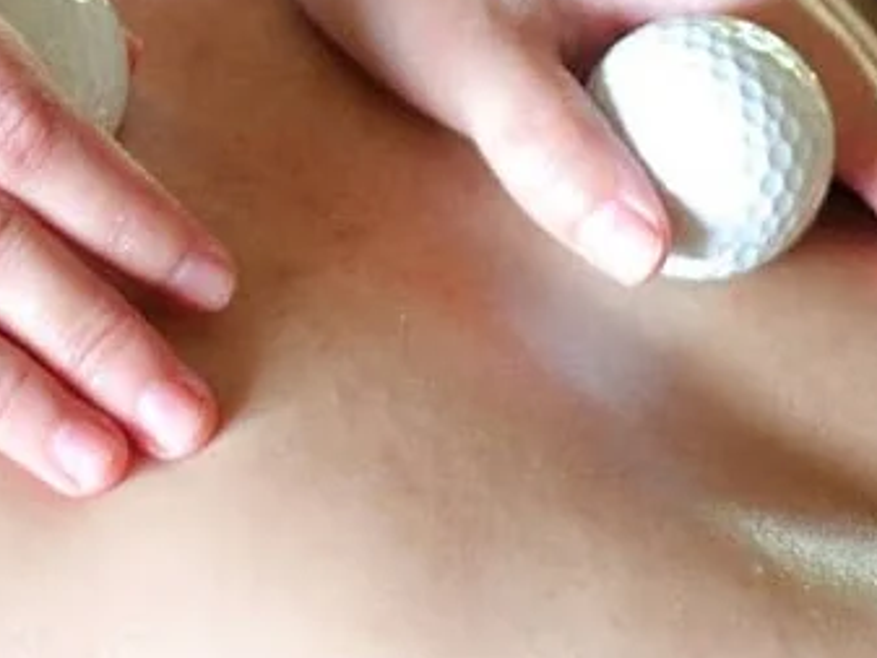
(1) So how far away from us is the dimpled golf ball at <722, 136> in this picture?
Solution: 25 in.
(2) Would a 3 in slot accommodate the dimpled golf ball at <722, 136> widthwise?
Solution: Yep.
